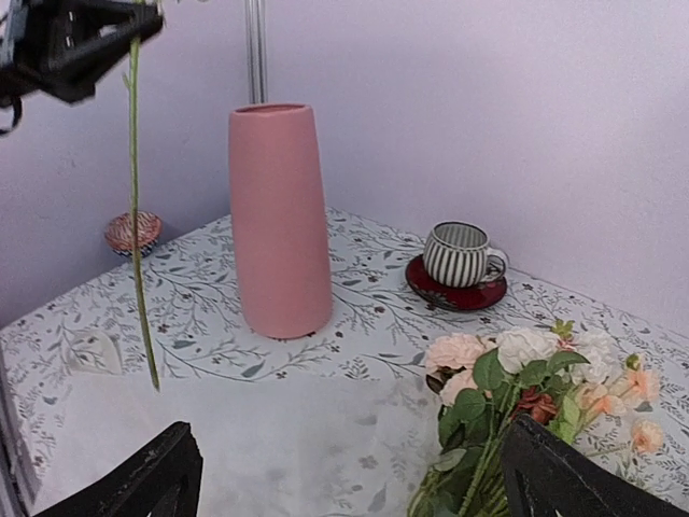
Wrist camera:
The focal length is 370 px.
How far does the grey striped mug sit to either side of the jaws, in centimetres? Just the number. Positive means right.
15
By how much, and which way, is the pink vase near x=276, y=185 off to the side of the gripper, in centimetres? Just the number. Positive means right.
-7
Robot, how far forward along the approach axis is the pink vase from your fingertips, in centimetres? Just the number.
29
Please estimate how far the grey striped mug lies ahead of the gripper tips along its pointing axis. I need it in centimetres. Just the number.
38
